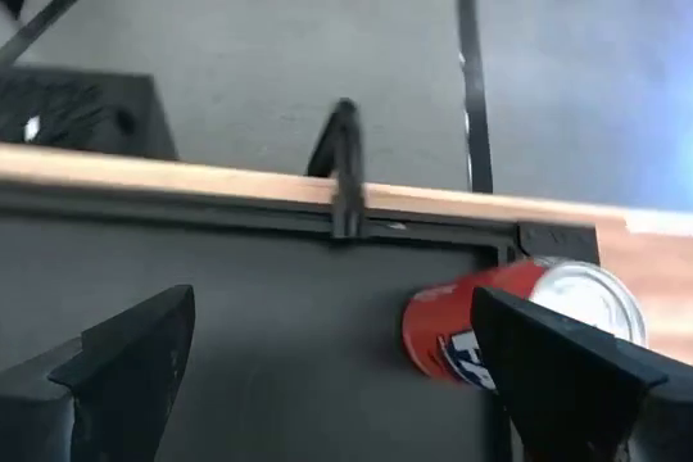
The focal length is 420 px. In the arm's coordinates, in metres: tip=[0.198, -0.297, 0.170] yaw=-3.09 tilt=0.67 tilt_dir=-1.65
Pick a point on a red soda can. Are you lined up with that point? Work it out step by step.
Red soda can: pixel (565, 284)
Spot straight below the gripper: (281, 338)
Offset right in the picture ≈ 0.109 m
Offset up in the picture ≈ 0.016 m
Picture right, in the arm's axes = (cos(yaw), sin(yaw)) = (cos(-3.09), sin(-3.09)) = (-0.999, -0.052)
Picture up, in the arm's axes = (-sin(yaw), cos(yaw)) = (0.052, -0.999)
Move = offset right × picture right + offset up × picture up = 0.109 × (-0.999, -0.052) + 0.016 × (0.052, -0.999) = (-0.108, -0.022) m
Goal = tip + move = (0.198, -0.297) + (-0.108, -0.022) = (0.090, -0.319) m
Length of the move = √((-0.108)² + (-0.022)²) = 0.110 m
Lined up (within 0.02 m)? 0.110 ≥ 0.02, so no
